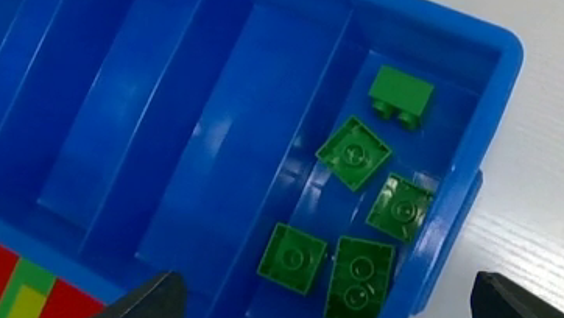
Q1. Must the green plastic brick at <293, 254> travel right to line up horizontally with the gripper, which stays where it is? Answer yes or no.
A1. yes

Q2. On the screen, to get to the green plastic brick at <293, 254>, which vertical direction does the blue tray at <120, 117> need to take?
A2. down

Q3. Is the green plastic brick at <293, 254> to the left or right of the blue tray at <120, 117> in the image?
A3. right

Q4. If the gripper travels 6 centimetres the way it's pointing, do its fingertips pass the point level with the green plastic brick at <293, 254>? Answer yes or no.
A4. no

